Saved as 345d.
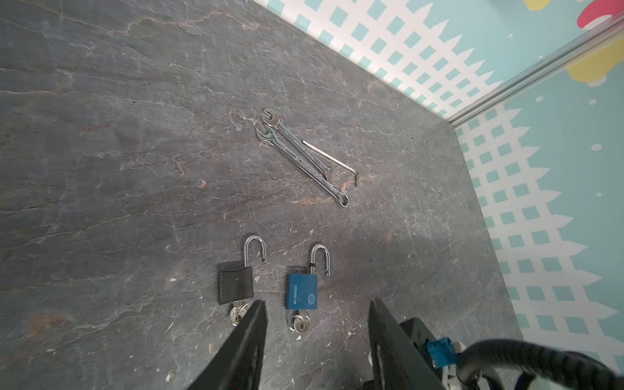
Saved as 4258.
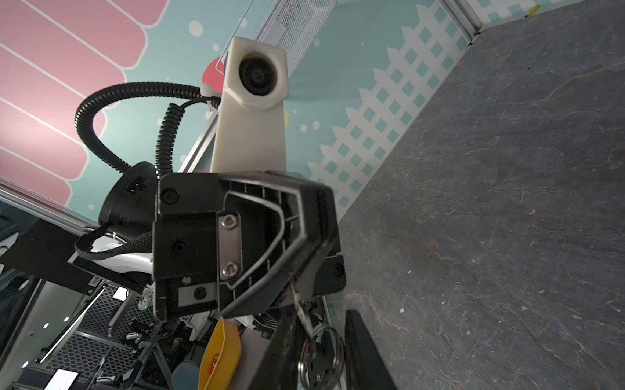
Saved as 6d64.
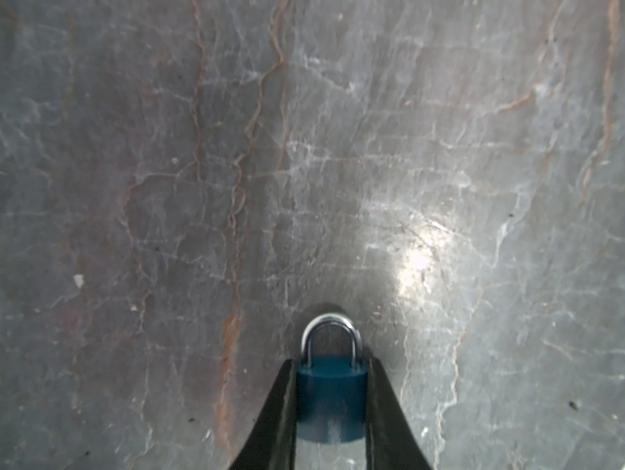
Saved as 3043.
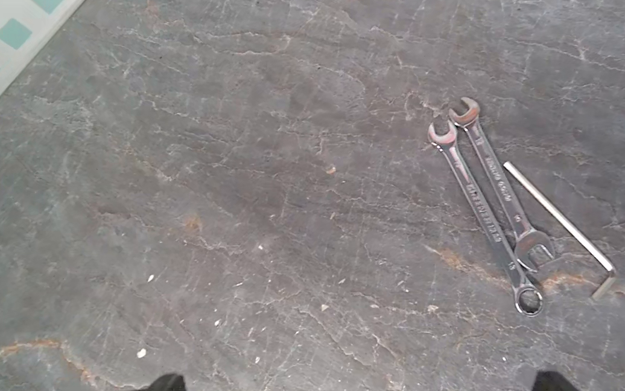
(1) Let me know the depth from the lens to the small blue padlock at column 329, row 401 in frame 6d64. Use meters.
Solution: I'd estimate 0.087 m.
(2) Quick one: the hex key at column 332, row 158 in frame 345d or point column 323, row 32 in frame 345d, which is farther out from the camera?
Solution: Point column 323, row 32 in frame 345d is the farther one.
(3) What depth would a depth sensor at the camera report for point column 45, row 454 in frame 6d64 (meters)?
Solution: About 0.113 m.
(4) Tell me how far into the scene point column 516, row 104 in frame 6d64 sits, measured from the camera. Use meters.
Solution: It's about 0.078 m away.
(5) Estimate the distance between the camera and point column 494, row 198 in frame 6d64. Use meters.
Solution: It's 0.084 m away.
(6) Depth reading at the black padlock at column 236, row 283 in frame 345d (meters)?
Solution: About 0.211 m.
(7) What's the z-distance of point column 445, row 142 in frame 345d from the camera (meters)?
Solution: Roughly 0.644 m.
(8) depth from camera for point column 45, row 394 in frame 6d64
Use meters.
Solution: It's 0.108 m away.
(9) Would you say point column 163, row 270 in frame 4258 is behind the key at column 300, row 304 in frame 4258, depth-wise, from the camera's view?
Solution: Yes
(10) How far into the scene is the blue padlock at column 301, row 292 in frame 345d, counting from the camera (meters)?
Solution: The blue padlock at column 301, row 292 in frame 345d sits about 0.243 m away.
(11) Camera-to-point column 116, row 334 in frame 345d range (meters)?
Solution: It's 0.167 m away.
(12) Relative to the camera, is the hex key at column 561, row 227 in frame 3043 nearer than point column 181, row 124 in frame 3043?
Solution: Yes
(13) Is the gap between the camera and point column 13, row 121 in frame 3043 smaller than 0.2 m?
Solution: No
